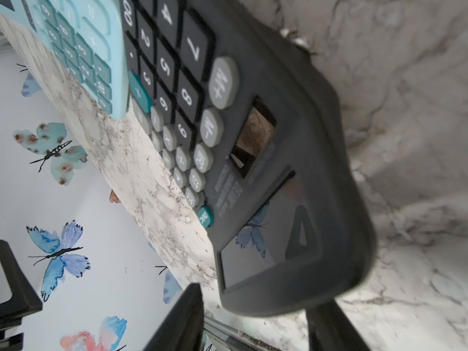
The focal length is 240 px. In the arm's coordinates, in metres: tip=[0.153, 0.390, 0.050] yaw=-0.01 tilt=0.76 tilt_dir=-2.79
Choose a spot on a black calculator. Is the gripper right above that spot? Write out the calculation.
Black calculator: at (237, 134)
Spot straight below the gripper: (249, 299)
Gap right in the image ≈ -0.024 m
Gap up in the image ≈ 0.052 m
Image right, in the arm's axes = (cos(yaw), sin(yaw)) = (cos(-0.01), sin(-0.01)) = (1.000, -0.010)
Image up, in the arm's axes = (-sin(yaw), cos(yaw)) = (0.010, 1.000)
Move = gap right × image right + gap up × image up = -0.024 × (1.000, -0.010) + 0.052 × (0.010, 1.000) = (-0.023, 0.052) m
Goal = tip + move = (0.153, 0.390) + (-0.023, 0.052) = (0.130, 0.442) m
Length of the move = √((-0.023)² + 0.052²) = 0.057 m
Lined up (within 0.02 m)? 0.057 ≥ 0.02, so no
